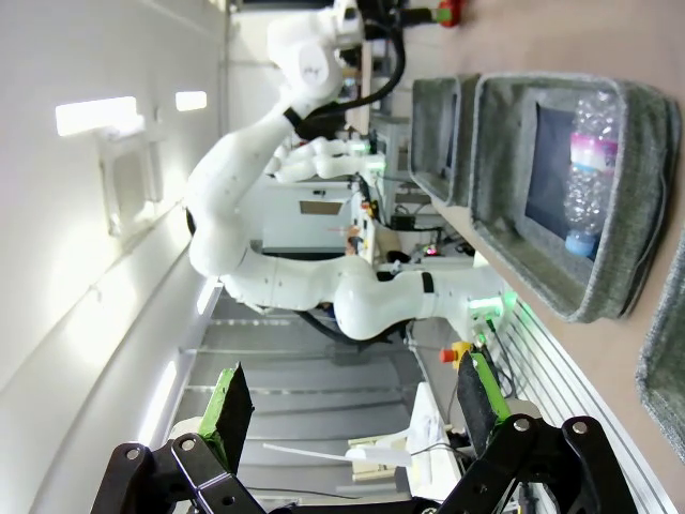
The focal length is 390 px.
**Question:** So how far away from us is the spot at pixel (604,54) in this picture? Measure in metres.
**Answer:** 0.304 m.

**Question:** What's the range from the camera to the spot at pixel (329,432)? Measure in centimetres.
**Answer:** 336.9 cm.

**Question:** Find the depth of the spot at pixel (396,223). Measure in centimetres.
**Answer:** 226.7 cm.

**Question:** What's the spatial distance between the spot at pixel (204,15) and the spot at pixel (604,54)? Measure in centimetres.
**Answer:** 518.9 cm.

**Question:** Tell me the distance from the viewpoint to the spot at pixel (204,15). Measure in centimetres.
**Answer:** 404.4 cm.

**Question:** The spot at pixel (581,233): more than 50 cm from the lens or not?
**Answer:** No.

